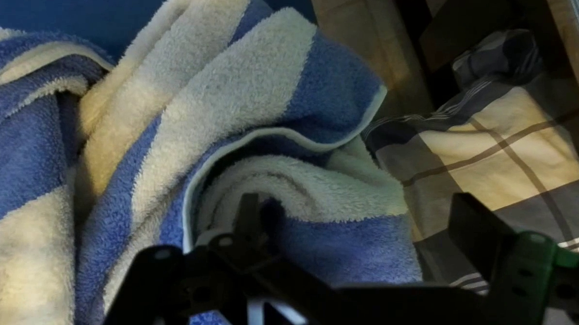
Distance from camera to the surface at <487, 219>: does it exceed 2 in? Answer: Yes
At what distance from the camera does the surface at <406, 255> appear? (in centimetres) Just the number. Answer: 23.0
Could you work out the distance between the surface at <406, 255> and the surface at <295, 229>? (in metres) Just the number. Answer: 0.077
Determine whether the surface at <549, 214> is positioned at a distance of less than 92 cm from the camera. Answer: Yes
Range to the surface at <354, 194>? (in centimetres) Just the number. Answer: 21.3
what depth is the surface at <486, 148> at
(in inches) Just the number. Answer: 18.6
